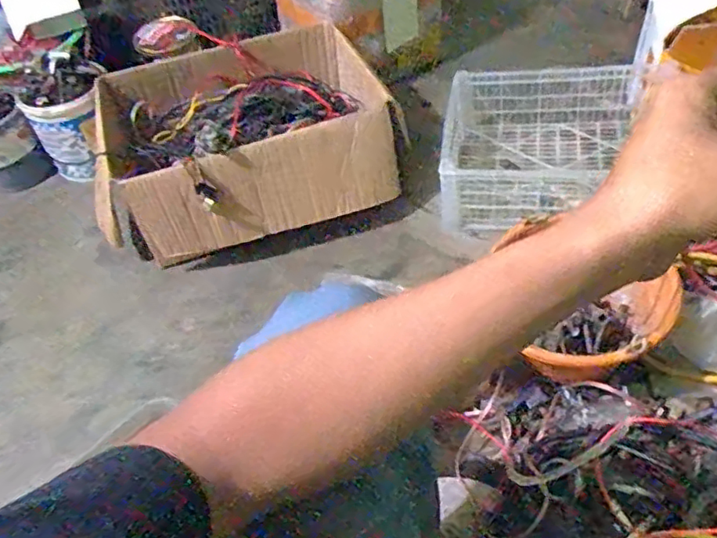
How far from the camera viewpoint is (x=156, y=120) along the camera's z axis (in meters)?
1.13

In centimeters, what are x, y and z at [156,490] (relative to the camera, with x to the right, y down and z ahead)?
(-10.2, 11.2, 30.3)

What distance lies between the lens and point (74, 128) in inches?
45.23

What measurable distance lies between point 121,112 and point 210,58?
19.2cm

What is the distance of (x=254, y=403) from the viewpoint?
0.32m

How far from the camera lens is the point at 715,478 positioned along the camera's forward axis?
2.419 ft

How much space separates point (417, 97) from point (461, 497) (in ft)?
3.48

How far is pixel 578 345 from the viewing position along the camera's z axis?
0.80 metres

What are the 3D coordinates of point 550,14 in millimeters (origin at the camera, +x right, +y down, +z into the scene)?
(541, -717, 1677)

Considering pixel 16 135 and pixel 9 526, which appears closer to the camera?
pixel 9 526

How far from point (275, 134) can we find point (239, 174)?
0.10 m

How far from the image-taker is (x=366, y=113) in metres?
1.08

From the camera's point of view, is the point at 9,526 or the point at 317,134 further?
the point at 317,134

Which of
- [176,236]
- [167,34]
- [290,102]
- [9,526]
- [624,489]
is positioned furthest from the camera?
[167,34]

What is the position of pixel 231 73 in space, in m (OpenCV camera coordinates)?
(-0.236, -0.362, 1.113)

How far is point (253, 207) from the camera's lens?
3.455 ft

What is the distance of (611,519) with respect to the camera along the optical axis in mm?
736

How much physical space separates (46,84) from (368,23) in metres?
0.65

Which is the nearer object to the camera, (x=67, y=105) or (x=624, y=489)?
(x=624, y=489)

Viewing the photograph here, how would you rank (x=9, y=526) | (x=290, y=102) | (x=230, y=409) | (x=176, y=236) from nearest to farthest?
(x=9, y=526) → (x=230, y=409) → (x=176, y=236) → (x=290, y=102)

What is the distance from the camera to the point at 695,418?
30.92 inches

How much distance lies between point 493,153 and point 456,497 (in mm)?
716

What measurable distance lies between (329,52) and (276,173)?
29.6 centimetres
